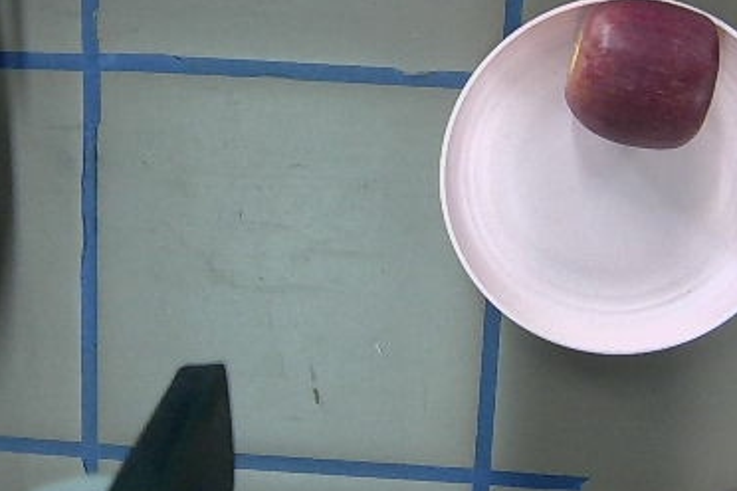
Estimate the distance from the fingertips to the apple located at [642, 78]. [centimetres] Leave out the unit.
30.6
